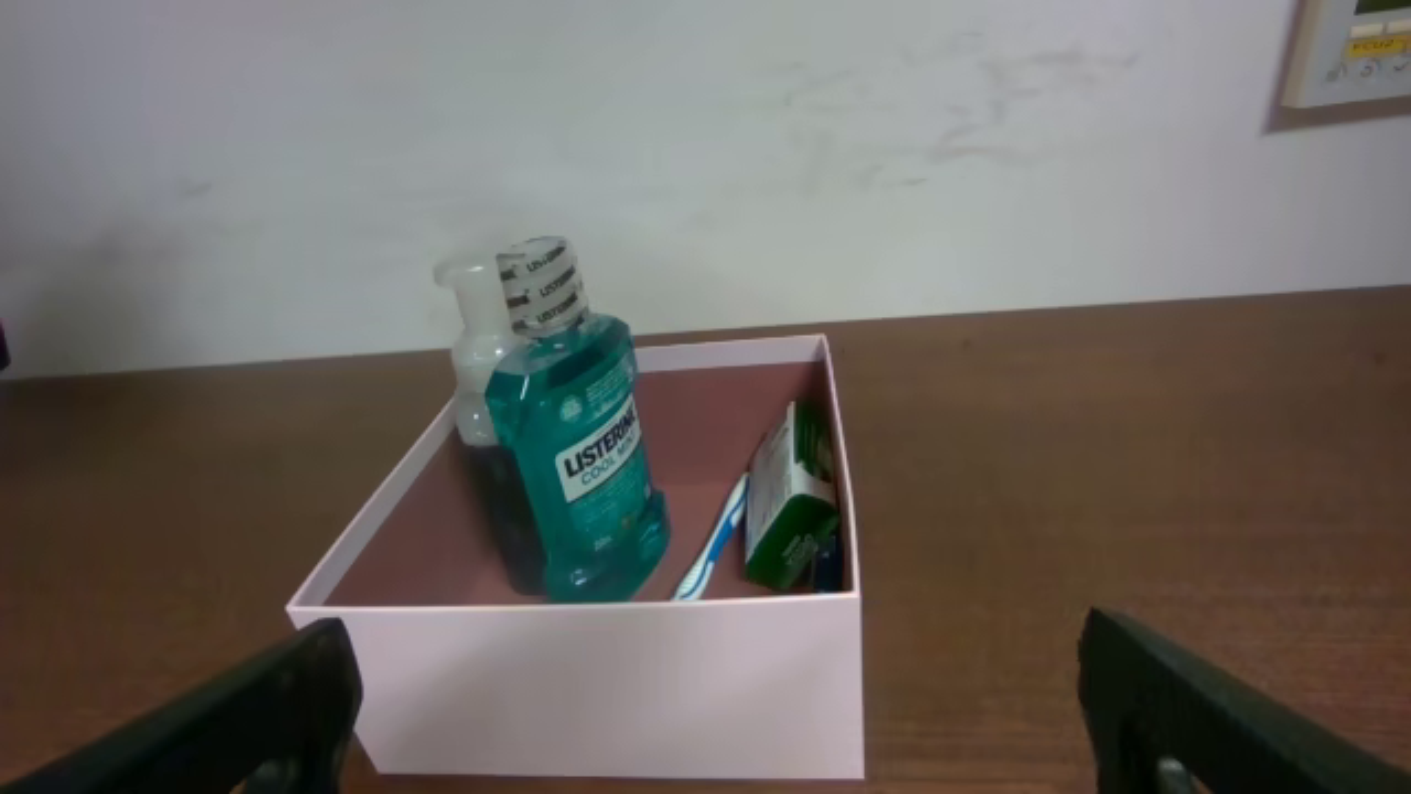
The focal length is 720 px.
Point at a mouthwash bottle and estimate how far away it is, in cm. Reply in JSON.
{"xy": [561, 400], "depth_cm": 28.9}
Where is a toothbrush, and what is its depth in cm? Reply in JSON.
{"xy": [697, 581], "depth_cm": 35.0}
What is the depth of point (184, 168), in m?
0.630
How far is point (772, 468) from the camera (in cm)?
36.4
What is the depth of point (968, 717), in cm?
27.4
